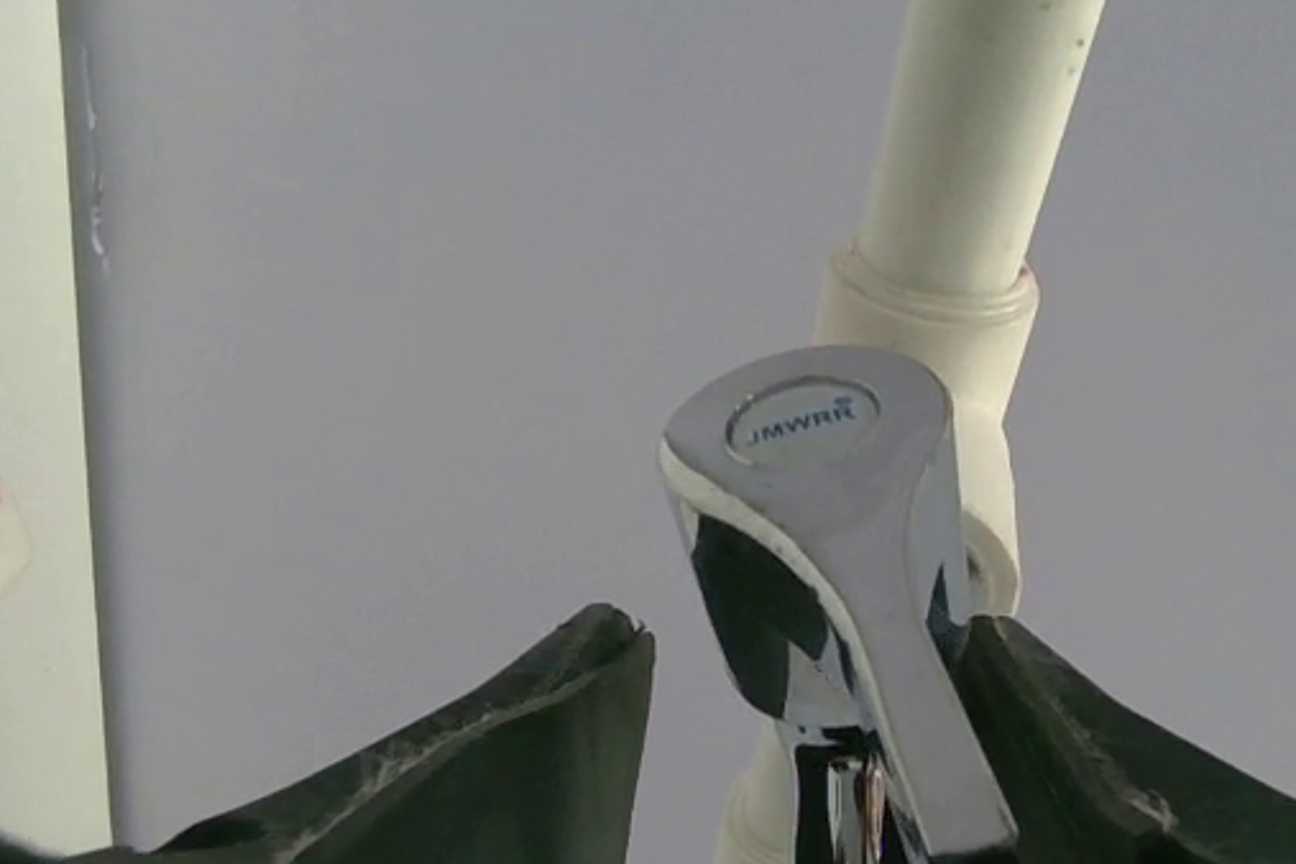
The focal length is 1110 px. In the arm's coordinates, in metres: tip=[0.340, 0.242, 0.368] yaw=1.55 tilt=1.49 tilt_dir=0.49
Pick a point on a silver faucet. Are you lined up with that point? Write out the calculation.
Silver faucet: pixel (829, 540)
Going straight down, the gripper lands: left of the image
Error right in the image ≈ 0.029 m
Error up in the image ≈ 0.041 m
Image right, in the arm's axes = (cos(yaw), sin(yaw)) = (cos(1.55), sin(1.55)) = (0.021, 1.000)
Image up, in the arm's axes = (-sin(yaw), cos(yaw)) = (-1.000, 0.021)
Move = error right · image right + error up · image up = 0.029 · (0.021, 1.000) + 0.041 · (-1.000, 0.021) = (-0.040, 0.030) m
Target = tip + move = (0.340, 0.242) + (-0.040, 0.030) = (0.300, 0.272) m
Distance to move = √((-0.040)² + 0.030²) = 0.050 m
Lined up (within 0.02 m)? 0.050 ≥ 0.02, so no
